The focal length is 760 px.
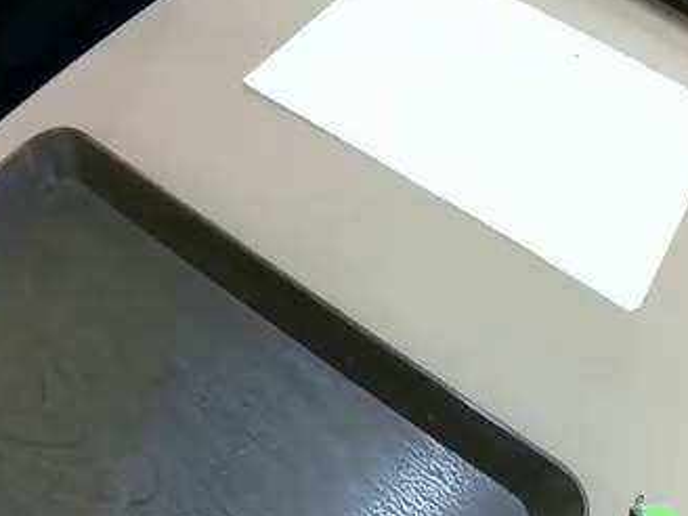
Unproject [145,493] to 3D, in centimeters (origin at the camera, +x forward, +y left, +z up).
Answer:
(35.8, 10.0, -11.7)

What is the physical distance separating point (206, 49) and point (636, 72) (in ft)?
1.073

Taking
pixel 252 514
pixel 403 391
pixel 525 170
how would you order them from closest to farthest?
pixel 252 514
pixel 403 391
pixel 525 170

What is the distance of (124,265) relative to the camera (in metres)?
0.424

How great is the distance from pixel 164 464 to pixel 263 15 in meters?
0.340

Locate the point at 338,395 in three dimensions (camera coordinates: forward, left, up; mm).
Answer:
(393, 3, -72)

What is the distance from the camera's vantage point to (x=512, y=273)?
1.463ft

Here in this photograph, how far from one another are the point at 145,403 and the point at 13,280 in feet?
0.374

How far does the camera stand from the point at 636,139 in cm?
51.4

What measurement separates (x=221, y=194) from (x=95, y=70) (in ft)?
0.479

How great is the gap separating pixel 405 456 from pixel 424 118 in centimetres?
23.5

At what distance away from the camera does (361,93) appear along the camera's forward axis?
1.684 ft

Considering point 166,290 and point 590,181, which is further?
point 590,181

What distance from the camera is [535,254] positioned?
0.455 meters

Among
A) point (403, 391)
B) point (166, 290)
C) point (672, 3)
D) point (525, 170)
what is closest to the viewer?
point (403, 391)

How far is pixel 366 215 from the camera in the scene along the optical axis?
46.1 cm

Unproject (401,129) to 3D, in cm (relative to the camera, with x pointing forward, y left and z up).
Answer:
(49.9, -3.8, 8.6)

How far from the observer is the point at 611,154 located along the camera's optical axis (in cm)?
50.3

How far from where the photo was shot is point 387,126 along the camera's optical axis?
499 mm

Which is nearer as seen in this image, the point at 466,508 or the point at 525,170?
the point at 466,508

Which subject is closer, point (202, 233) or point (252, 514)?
point (252, 514)

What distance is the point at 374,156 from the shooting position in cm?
48.5

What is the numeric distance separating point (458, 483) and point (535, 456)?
0.043 meters
